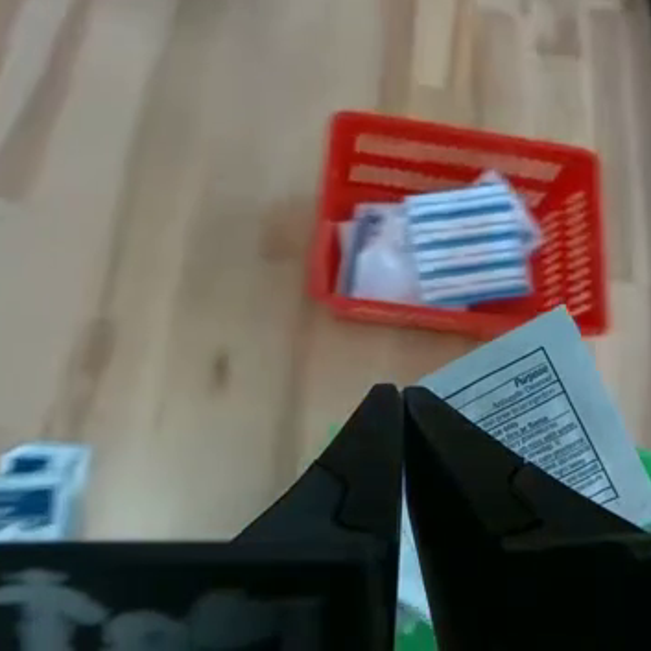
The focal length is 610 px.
Not the length, the width: how wide is the red basket? Round it. Measured across, the red basket comes to 15 centimeters.
